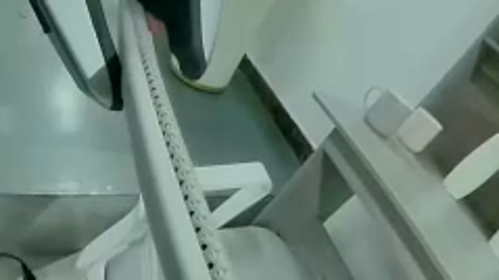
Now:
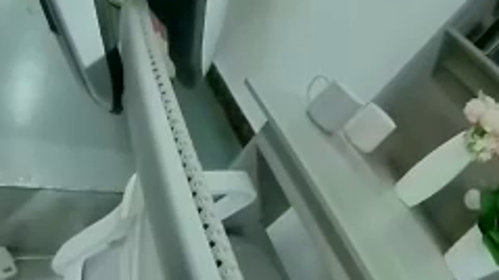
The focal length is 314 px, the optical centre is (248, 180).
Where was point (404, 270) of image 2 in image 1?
[458, 252]
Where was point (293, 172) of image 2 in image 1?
[361, 171]
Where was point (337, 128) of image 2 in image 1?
[391, 132]
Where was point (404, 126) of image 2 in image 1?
[448, 127]
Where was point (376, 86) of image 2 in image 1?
[422, 92]
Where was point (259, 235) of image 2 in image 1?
[317, 229]
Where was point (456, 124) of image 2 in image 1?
[495, 124]
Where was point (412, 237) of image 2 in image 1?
[460, 226]
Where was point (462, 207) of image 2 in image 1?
out of view
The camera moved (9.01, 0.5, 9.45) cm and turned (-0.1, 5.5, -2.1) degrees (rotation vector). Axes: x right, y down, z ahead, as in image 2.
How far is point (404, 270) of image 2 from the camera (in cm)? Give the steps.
In image 1: (458, 252)
Lens distortion: too large to triangulate
Estimated depth ≈ 45.5 cm
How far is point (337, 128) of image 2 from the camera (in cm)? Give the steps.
In image 1: (391, 132)
Lens distortion: too large to triangulate
Estimated depth ≈ 63.6 cm
